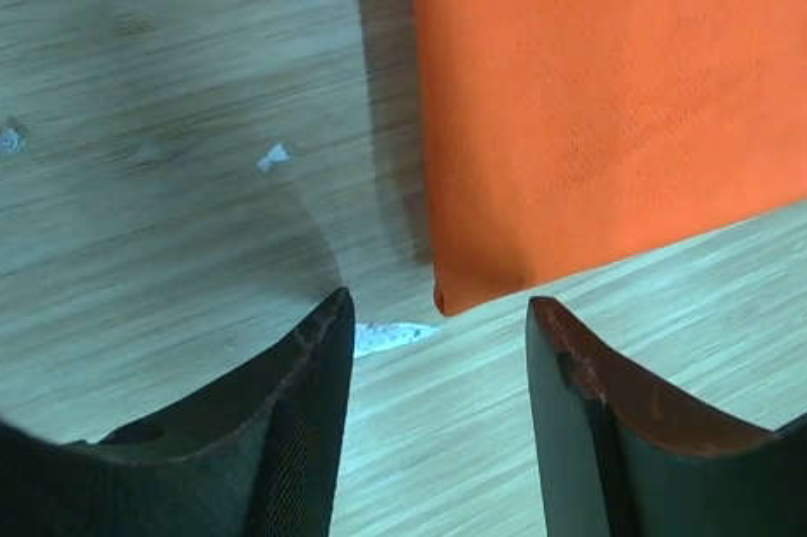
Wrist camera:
Operator: To push the orange cloth at (701, 18) out of the shot without it ever being centred, should the camera turn left or right?
Robot: left
Operator: If we cropped this photo down to only its right half, would the part of the orange cloth at (701, 18) still be in it?
Robot: yes
